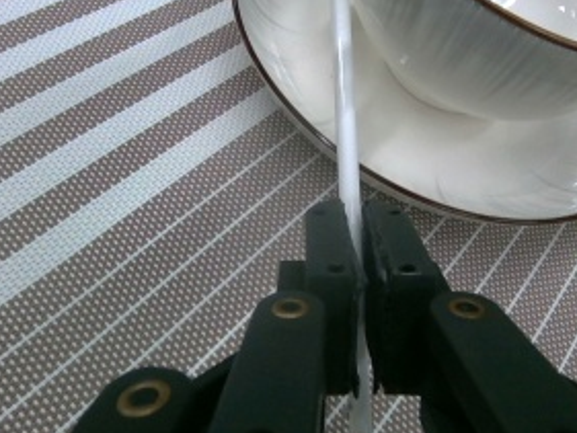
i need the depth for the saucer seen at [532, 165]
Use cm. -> The camera is 17.5 centimeters from the saucer seen at [532, 165].
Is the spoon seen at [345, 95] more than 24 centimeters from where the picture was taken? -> no
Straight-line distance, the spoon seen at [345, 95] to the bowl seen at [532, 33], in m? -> It comes to 0.049 meters.
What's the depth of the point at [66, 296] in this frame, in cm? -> 13.2 centimeters.
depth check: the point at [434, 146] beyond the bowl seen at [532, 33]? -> yes
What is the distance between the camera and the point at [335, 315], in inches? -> Depth: 3.0 inches.
